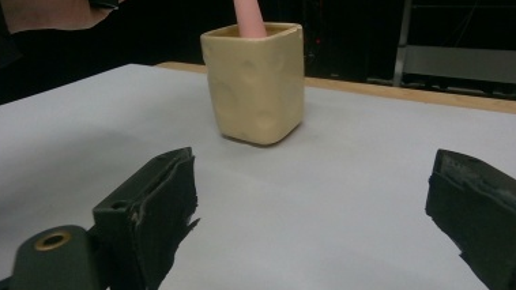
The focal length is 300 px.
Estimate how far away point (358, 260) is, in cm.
18.8
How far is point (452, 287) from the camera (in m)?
0.169
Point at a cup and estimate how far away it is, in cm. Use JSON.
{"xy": [255, 64], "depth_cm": 26.1}
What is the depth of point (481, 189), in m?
0.074
